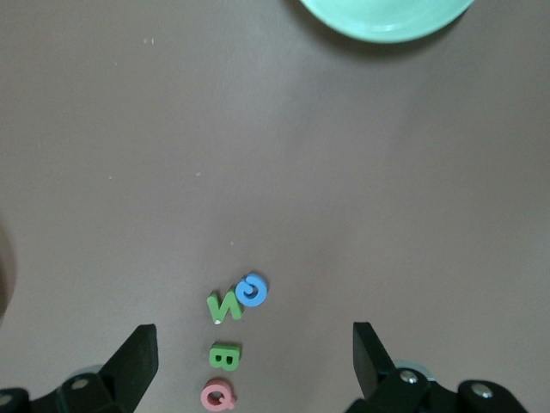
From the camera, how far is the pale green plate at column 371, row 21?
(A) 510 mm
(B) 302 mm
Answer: B
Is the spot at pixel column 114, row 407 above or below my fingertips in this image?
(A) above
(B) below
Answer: B
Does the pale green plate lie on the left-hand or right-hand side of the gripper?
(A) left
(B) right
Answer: B
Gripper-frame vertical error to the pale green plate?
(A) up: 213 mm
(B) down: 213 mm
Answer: A
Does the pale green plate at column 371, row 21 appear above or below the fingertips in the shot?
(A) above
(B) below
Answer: A
